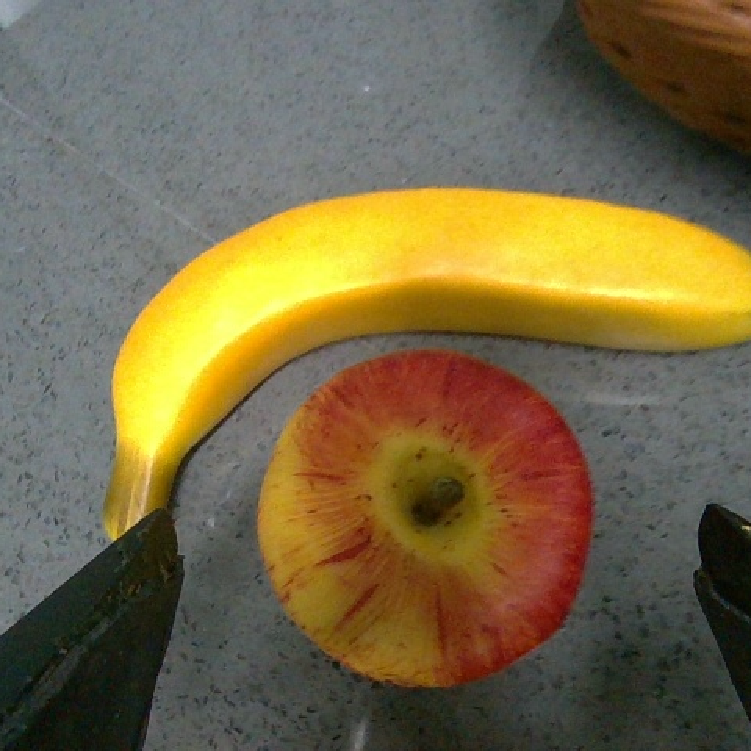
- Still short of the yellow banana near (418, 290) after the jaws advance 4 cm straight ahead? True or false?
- true
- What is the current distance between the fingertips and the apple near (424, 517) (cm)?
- around 1.5 cm
